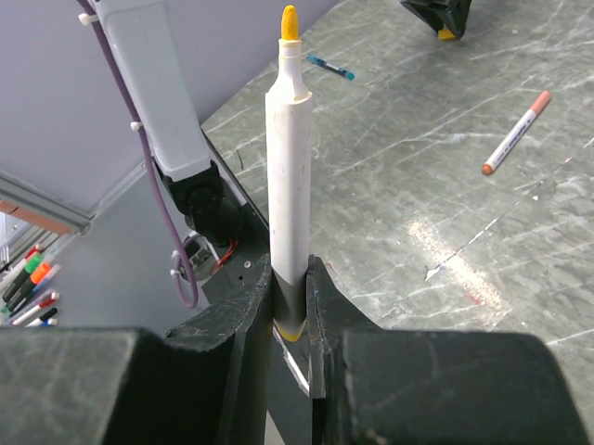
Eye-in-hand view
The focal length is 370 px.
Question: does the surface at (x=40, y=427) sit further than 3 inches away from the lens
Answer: No

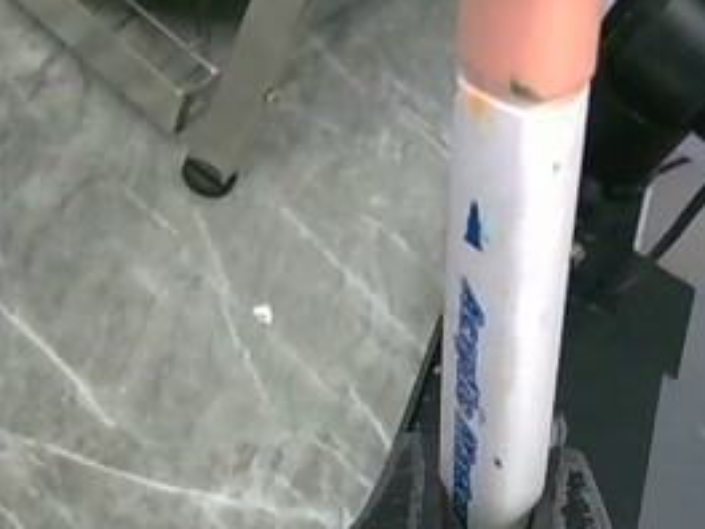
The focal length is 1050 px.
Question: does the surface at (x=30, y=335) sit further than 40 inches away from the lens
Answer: No

